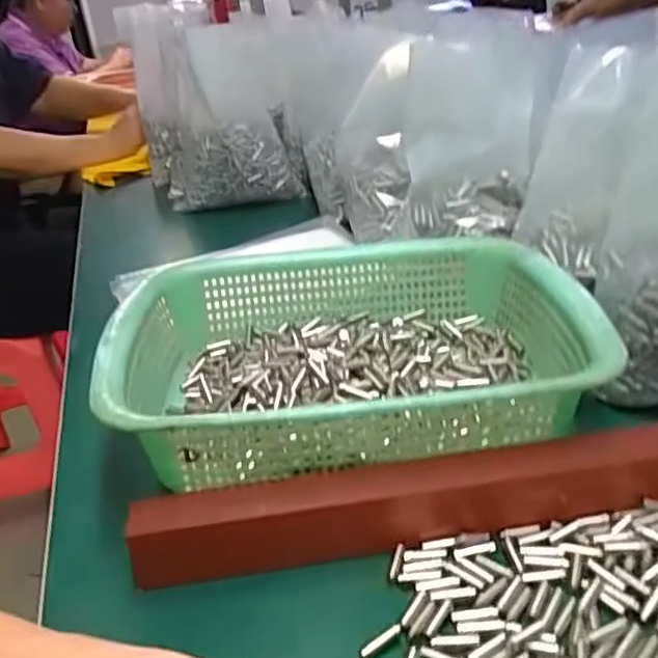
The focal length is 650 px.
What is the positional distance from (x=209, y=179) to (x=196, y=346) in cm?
40.3

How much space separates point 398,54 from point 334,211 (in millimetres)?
196

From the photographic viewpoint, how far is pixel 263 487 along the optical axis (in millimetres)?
344

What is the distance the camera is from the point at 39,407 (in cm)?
133.9

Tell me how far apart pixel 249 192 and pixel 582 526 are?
0.65 m

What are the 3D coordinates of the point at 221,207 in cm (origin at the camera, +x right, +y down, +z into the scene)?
(-14.4, -16.4, 87.6)

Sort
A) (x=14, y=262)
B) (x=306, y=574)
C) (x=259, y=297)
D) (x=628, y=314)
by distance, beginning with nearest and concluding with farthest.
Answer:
1. (x=306, y=574)
2. (x=628, y=314)
3. (x=259, y=297)
4. (x=14, y=262)

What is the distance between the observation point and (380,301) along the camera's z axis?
52.6cm

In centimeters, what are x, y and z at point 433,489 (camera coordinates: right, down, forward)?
(5.2, 7.9, 32.4)

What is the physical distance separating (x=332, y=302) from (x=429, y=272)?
0.264ft

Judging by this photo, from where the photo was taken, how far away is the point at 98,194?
1.02m

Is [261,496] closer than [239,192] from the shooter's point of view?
Yes

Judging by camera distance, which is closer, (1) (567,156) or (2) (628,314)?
(2) (628,314)

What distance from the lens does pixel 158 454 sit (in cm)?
34.7

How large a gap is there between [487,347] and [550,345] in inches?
2.13

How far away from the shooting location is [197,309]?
513mm

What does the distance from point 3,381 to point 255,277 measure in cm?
133.7

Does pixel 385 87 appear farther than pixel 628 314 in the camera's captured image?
Yes

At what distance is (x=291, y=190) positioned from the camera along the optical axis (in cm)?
89.1

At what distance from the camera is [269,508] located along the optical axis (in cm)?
32.2

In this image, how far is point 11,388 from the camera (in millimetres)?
1628

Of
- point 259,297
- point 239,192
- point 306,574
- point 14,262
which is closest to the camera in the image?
point 306,574

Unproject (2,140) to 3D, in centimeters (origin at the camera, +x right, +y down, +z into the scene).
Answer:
(-52.0, -30.0, 104.1)
